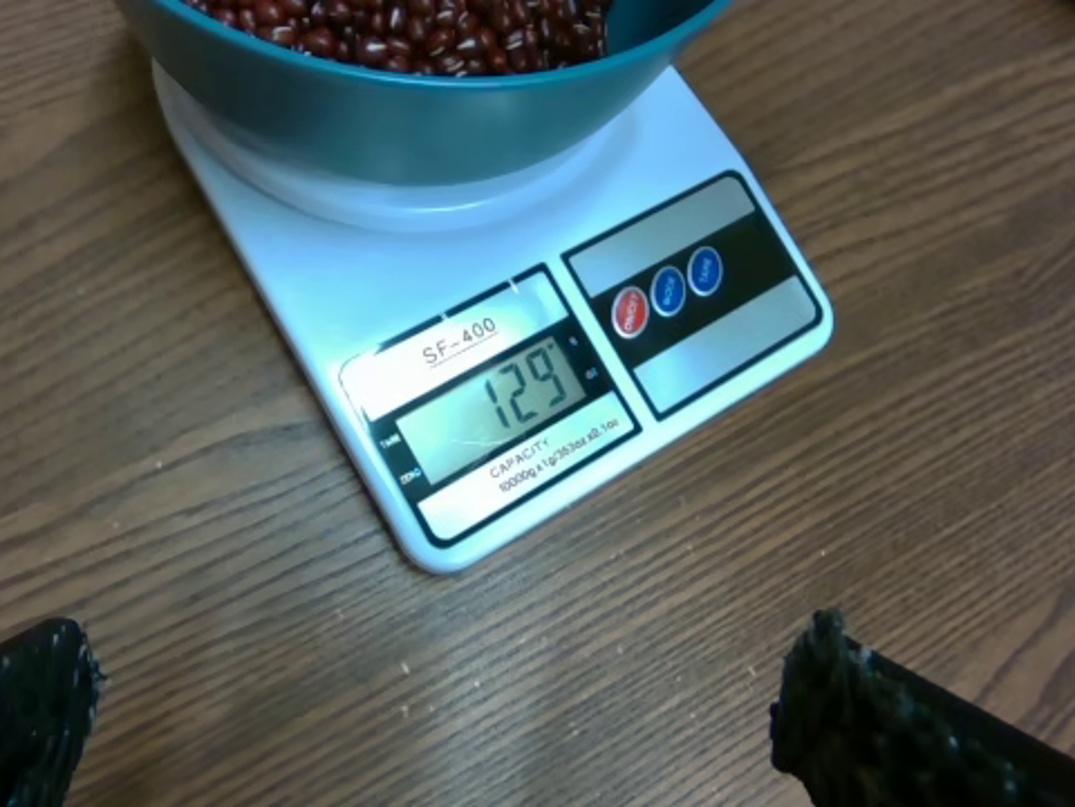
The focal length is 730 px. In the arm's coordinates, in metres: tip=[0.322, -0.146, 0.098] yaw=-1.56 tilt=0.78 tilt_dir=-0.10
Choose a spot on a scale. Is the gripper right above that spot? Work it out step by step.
Scale: at (493, 359)
Spot straight below the gripper: (402, 653)
Offset right in the picture: about 0.022 m
Offset up in the picture: about 0.078 m
Picture right, in the arm's axes = (cos(yaw), sin(yaw)) = (cos(-1.56), sin(-1.56)) = (0.011, -1.000)
Picture up, in the arm's axes = (-sin(yaw), cos(yaw)) = (1.000, 0.011)
Move = offset right * picture right + offset up * picture up = 0.022 * (0.011, -1.000) + 0.078 * (1.000, 0.011) = (0.078, -0.021) m
Goal = tip + move = (0.322, -0.146) + (0.078, -0.021) = (0.400, -0.167) m
Distance to move = sqrt(0.078^2 + (-0.021)^2) = 0.081 m
Lined up (within 0.02 m)? 0.081 >= 0.02, so no
